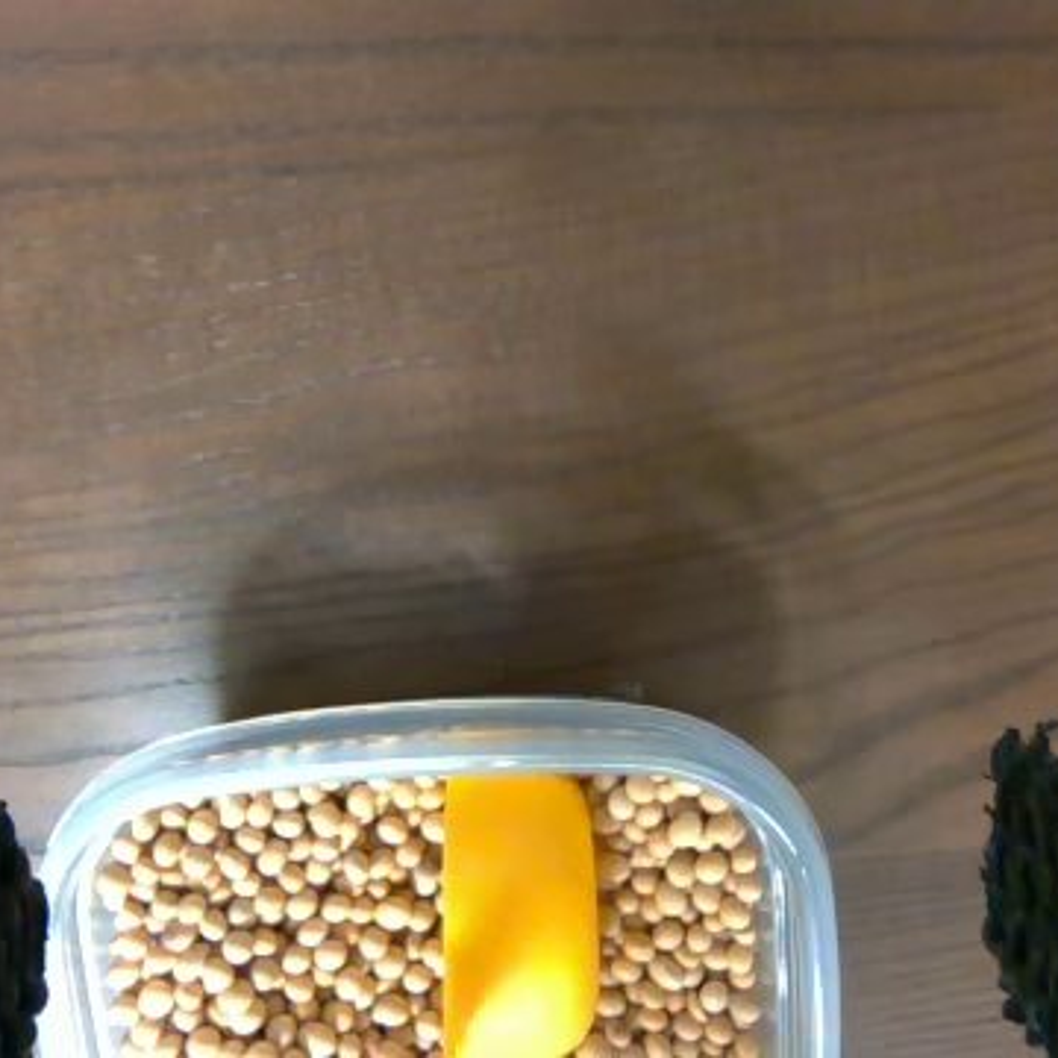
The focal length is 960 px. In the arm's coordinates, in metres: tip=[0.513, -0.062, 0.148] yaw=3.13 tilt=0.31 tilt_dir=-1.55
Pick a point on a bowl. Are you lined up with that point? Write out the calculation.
Bowl: pixel (474, 736)
Spot straight below the gripper: (486, 590)
Gap right in the picture ≈ -0.002 m
Gap up in the picture ≈ -0.015 m
Picture right, in the arm's axes = (cos(yaw), sin(yaw)) = (cos(3.13), sin(3.13)) = (-1.000, 0.012)
Picture up, in the arm's axes = (-sin(yaw), cos(yaw)) = (-0.012, -1.000)
Move = gap right × picture right + gap up × picture up = -0.002 × (-1.000, 0.012) + (-0.015) × (-0.012, -1.000) = (0.002, 0.015) m
Goal = tip + move = (0.513, -0.062) + (0.002, 0.015) = (0.515, -0.047) m
Length of the move = √(0.002² + 0.015²) = 0.015 m
Lined up (within 0.02 m)? 0.015 < 0.02, so yes
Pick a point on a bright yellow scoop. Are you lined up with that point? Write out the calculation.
Bright yellow scoop: pixel (521, 850)
Spot straight below the gripper: (486, 590)
Gap right in the picture ≈ 0.007 m
Gap up in the picture ≈ -0.040 m
Picture right, in the arm's axes = (cos(yaw), sin(yaw)) = (cos(3.13), sin(3.13)) = (-1.000, 0.012)
Picture up, in the arm's axes = (-sin(yaw), cos(yaw)) = (-0.012, -1.000)
Move = gap right × picture right + gap up × picture up = 0.007 × (-1.000, 0.012) + (-0.040) × (-0.012, -1.000) = (-0.007, 0.040) m
Goal = tip + move = (0.513, -0.062) + (-0.007, 0.040) = (0.506, -0.022) m
Length of the move = √((-0.007)² + 0.040²) = 0.041 m
Lined up (within 0.02 m)? 0.041 ≥ 0.02, so no
